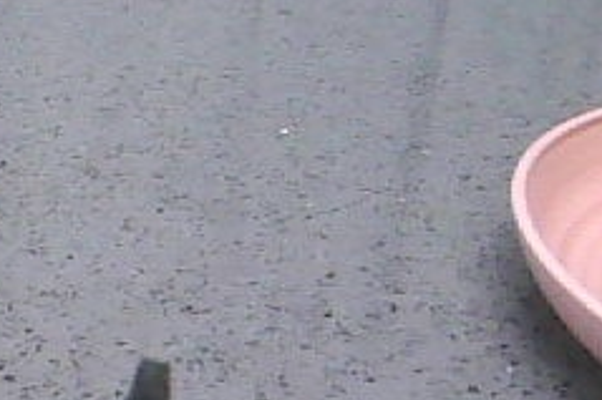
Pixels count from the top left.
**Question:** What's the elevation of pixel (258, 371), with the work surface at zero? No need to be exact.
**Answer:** Approx. 0 mm

